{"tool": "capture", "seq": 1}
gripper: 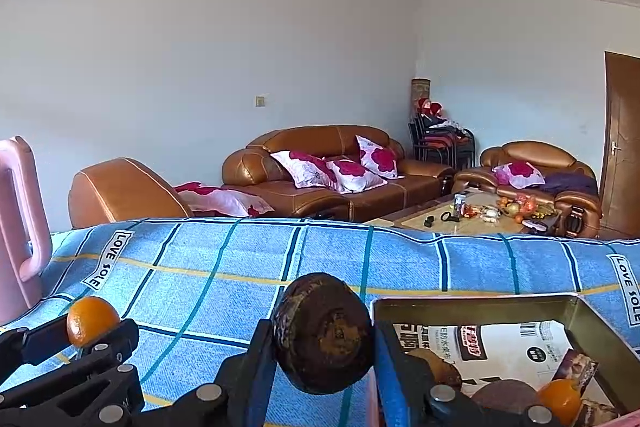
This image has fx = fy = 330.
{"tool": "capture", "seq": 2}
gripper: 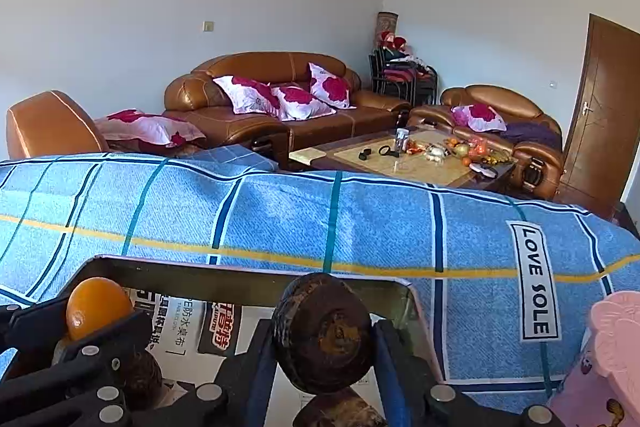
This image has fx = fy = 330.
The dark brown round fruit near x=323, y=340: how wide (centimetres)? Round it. About 3 centimetres, judging by the image.
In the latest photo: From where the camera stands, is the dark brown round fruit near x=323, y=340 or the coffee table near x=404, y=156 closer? The dark brown round fruit, it seems.
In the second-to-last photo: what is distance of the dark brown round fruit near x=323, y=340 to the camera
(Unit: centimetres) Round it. The depth is 11 centimetres.
